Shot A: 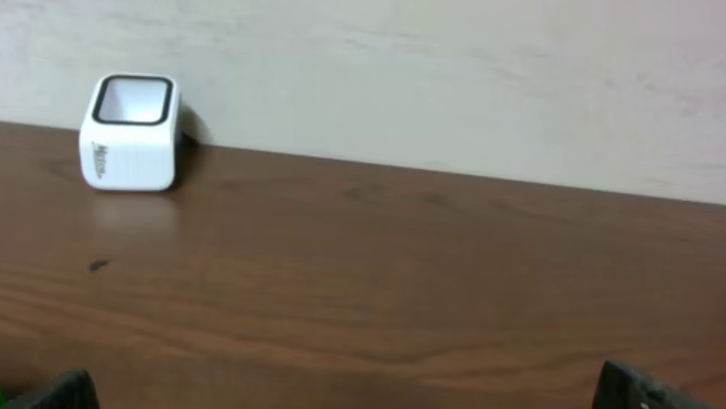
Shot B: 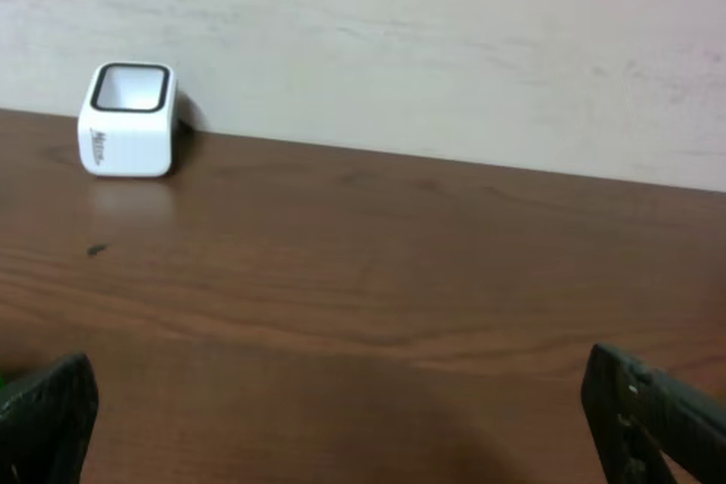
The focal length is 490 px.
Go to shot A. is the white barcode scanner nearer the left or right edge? left
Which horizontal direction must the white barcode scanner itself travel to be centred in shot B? right
